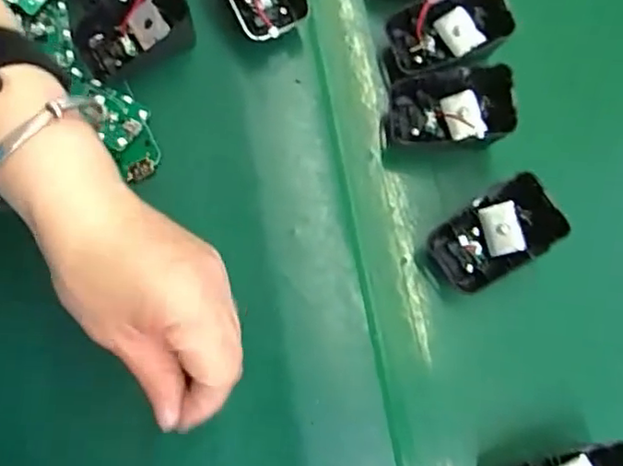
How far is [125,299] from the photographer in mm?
236

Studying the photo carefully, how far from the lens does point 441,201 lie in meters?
0.39

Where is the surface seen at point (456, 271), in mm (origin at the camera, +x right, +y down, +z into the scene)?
(84, 23, 355)

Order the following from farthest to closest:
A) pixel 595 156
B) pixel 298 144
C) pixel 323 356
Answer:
pixel 595 156 > pixel 298 144 > pixel 323 356

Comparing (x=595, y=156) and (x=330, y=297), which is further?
(x=595, y=156)

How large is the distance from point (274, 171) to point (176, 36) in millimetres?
105

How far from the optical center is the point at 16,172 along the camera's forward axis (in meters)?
0.24

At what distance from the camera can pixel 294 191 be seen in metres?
0.36

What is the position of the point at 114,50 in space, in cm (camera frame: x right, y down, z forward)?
(-12.1, -11.2, 37.2)

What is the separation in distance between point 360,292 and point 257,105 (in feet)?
0.44

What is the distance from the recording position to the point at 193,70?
1.258ft

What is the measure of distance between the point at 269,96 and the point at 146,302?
0.19 meters

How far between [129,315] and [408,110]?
0.22 metres

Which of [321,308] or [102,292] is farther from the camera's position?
[321,308]

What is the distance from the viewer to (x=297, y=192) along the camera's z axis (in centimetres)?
36.5

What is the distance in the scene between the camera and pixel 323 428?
0.33 metres

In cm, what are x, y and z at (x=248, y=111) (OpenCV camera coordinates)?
(-4.0, -7.5, 38.0)

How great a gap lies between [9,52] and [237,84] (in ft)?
0.51

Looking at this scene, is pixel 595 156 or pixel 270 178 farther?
pixel 595 156

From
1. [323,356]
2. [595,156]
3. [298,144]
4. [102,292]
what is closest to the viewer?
[102,292]

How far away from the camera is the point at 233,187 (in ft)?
1.21

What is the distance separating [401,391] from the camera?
343 mm

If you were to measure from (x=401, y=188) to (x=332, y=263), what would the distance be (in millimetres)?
73
